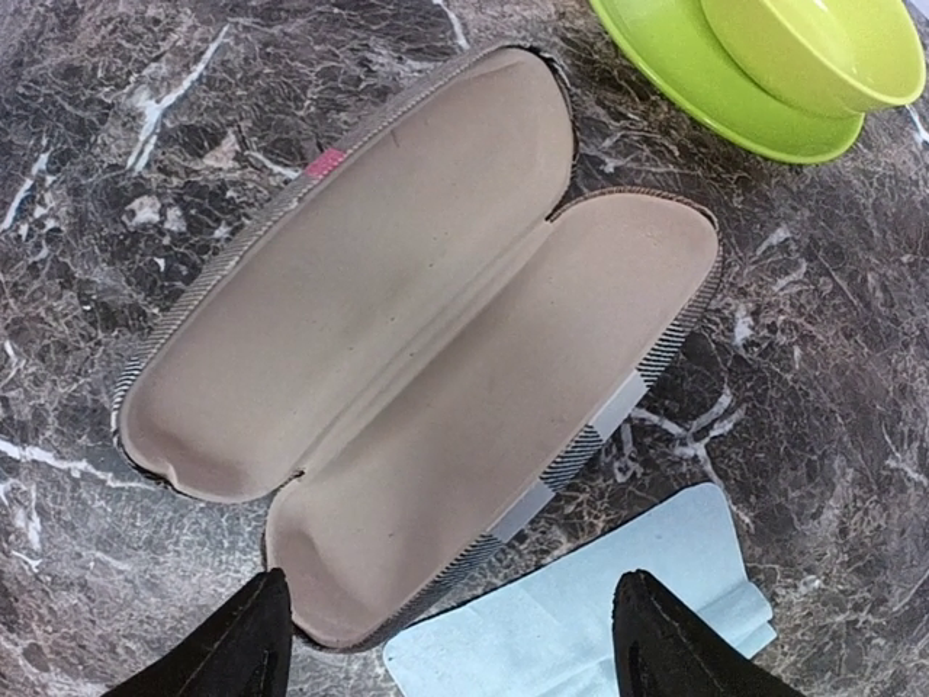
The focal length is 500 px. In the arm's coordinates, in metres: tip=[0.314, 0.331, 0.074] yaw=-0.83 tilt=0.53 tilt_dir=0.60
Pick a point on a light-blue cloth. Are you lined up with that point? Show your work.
Light-blue cloth: at (537, 638)
Where the gripper would land: (449, 583)
Error right in the picture: about 0.035 m
Error up in the picture: about -0.044 m
Picture right, in the arm's axes = (cos(yaw), sin(yaw)) = (cos(-0.83), sin(-0.83)) = (0.675, -0.738)
Picture up, in the arm's axes = (-sin(yaw), cos(yaw)) = (0.738, 0.675)
Move = error right * picture right + error up * picture up = 0.035 * (0.675, -0.738) + (-0.044) * (0.738, 0.675) = (-0.009, -0.056) m
New position = tip + move = (0.314, 0.331) + (-0.009, -0.056) = (0.305, 0.275) m
Distance to move = sqrt((-0.009)^2 + (-0.056)^2) = 0.057 m
Lined up (within 0.02 m)? 0.057 >= 0.02, so no
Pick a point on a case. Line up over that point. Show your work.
Case: at (417, 344)
Where the gripper would land: (449, 583)
Error right in the picture: about -0.006 m
Error up in the picture: about 0.057 m
Picture right, in the arm's axes = (cos(yaw), sin(yaw)) = (cos(-0.83), sin(-0.83)) = (0.675, -0.738)
Picture up, in the arm's axes = (-sin(yaw), cos(yaw)) = (0.738, 0.675)
Move = error right * picture right + error up * picture up = -0.006 * (0.675, -0.738) + 0.057 * (0.738, 0.675) = (0.038, 0.043) m
New position = tip + move = (0.314, 0.331) + (0.038, 0.043) = (0.352, 0.374) m
Distance to move = sqrt(0.038^2 + 0.043^2) = 0.057 m
Already lined up (within 0.02 m)? 0.057 >= 0.02, so no
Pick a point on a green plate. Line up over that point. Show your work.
Green plate: at (665, 37)
Where the gripper would land: (449, 583)
Error right in the picture: about 0.092 m
Error up in the picture: about 0.183 m
Picture right, in the arm's axes = (cos(yaw), sin(yaw)) = (cos(-0.83), sin(-0.83)) = (0.675, -0.738)
Picture up, in the arm's axes = (-sin(yaw), cos(yaw)) = (0.738, 0.675)
Move = error right * picture right + error up * picture up = 0.092 * (0.675, -0.738) + 0.183 * (0.738, 0.675) = (0.197, 0.056) m
New position = tip + move = (0.314, 0.331) + (0.197, 0.056) = (0.511, 0.387) m
Distance to move = sqrt(0.197^2 + 0.056^2) = 0.205 m
Already lined up (within 0.02 m)? 0.205 >= 0.02, so no
